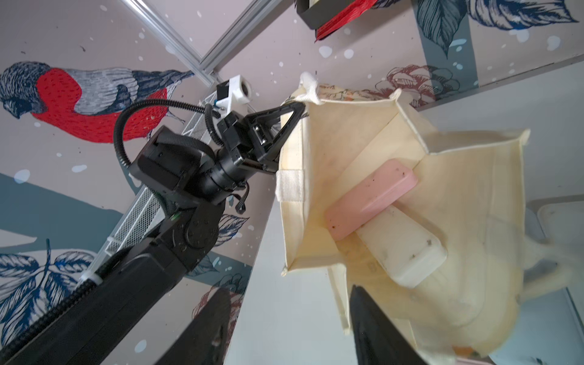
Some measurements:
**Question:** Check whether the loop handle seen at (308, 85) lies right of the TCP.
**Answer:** Yes.

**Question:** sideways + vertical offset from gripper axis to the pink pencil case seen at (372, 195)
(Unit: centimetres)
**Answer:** 13.0cm right, 7.9cm down.

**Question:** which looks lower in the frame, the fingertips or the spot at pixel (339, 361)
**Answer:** The spot at pixel (339, 361).

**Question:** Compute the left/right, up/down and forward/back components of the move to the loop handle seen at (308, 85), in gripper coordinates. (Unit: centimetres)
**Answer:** 2.0cm right, 7.3cm up, 20.3cm forward.

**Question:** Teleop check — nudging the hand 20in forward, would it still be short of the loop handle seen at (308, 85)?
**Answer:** No.

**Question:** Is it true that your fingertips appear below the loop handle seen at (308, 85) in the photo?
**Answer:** Yes.

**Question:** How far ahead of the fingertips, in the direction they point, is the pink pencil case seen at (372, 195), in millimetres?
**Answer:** 222mm.

